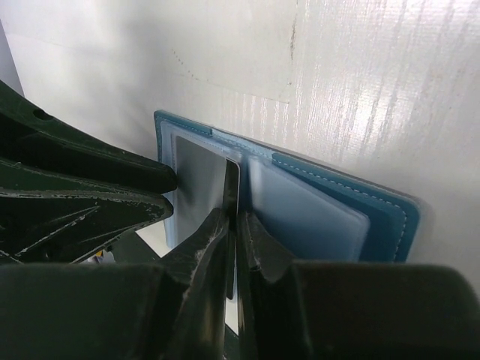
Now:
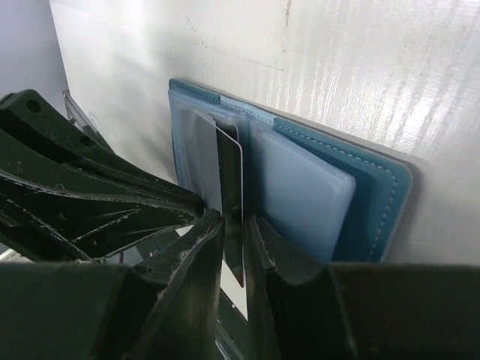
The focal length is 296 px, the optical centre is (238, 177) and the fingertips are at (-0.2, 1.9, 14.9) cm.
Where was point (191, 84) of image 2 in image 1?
[179, 116]
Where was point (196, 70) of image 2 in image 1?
[185, 102]
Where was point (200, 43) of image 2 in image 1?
[189, 75]
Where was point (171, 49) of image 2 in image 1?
[153, 80]
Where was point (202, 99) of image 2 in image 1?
[192, 131]
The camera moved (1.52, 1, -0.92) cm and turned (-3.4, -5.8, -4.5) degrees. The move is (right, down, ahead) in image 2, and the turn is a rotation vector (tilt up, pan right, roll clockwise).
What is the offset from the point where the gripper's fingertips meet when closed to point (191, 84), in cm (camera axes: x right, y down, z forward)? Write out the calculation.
Same point in image 1: (179, 116)
Lens distortion: small
With the camera's turn undone = (179, 116) rotated by (3.4, 5.8, 4.5) degrees = (215, 95)
Shift in x = 215 - 191 = 24 px
Pixels from centre = 215 - 238 = -23 px
Depth = (focal length × move right - pixels from centre × move ahead) / shift = (296 × 1.52 - (-23) × (-0.92)) / 24 = (449.92 - 21.16) / 24 = 428.76 / 24 = 17.9 cm
Right of the camera = (x - centre x) × depth / focal length = (191 - 238) × 17.9 / 296 = -2.8 cm
Down from the camera = (y - centre y) × depth / focal length = (84 - 177) × 17.9 / 296 = -5.6 cm
Offset = (right, down, depth) - fingertips = (-2.8, -5.6, 17.9) - (-0.2, 1.9, 14.9) = (-2.6, -7.5, 3.0) cm
Would closing now pinch that exact spot? no
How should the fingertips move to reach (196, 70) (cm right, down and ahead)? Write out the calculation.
Same point in image 1: (185, 102)
Lens distortion: small
With the camera's turn undone = (185, 102) rotated by (3.4, 5.8, 4.5) degrees = (222, 81)
Shift in x = 222 - 196 = 26 px
Pixels from centre = 222 - 238 = -16 px
Depth = (focal length × move right - pixels from centre × move ahead) / shift = (296 × 1.52 - (-16) × (-0.92)) / 26 = (449.92 - 14.72) / 26 = 435.2 / 26 = 16.7 cm
Right of the camera = (x - centre x) × depth / focal length = (196 - 238) × 16.7 / 296 = -2.4 cm
Down from the camera = (y - centre y) × depth / focal length = (70 - 177) × 16.7 / 296 = -6.0 cm
Offset = (right, down, depth) - fingertips = (-2.4, -6.0, 16.7) - (-0.2, 1.9, 14.9) = (-2.2, -7.9, 1.8) cm
Would closing now pinch that exact spot? no
